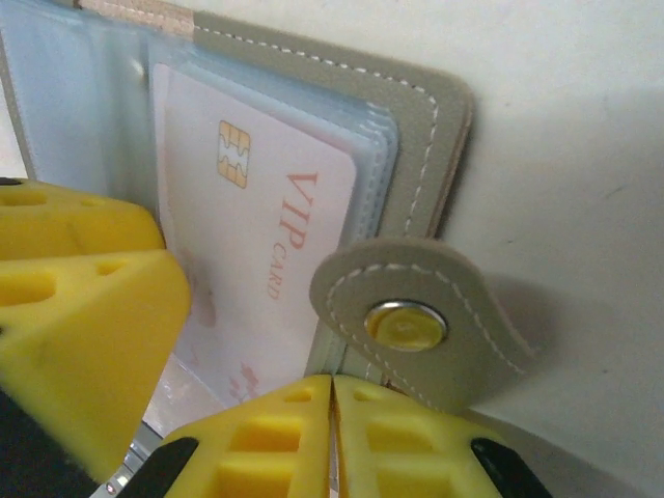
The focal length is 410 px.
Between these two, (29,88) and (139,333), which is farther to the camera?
(29,88)

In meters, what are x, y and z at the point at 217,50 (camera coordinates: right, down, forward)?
(-0.022, -0.039, 0.079)

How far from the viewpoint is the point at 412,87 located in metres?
0.058

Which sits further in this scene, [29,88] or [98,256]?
[29,88]

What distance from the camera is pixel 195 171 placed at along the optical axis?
3.52 inches

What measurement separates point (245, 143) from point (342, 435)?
0.055 metres

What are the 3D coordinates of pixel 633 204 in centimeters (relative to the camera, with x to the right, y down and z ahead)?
(3.6, -0.5, 4.8)

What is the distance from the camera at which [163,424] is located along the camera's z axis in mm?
186

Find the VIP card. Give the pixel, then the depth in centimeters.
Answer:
(270,208), 7.9 centimeters

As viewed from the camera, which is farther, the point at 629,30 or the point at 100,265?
the point at 100,265

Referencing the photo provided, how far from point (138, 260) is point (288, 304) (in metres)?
0.031

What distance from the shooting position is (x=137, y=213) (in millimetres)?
103

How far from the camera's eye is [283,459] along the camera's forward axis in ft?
0.193

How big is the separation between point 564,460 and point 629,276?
3.3 centimetres

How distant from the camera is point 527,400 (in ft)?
0.215

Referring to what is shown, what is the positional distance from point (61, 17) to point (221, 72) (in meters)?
0.055

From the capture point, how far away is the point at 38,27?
0.107m

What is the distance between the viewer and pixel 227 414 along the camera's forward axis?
0.071 metres
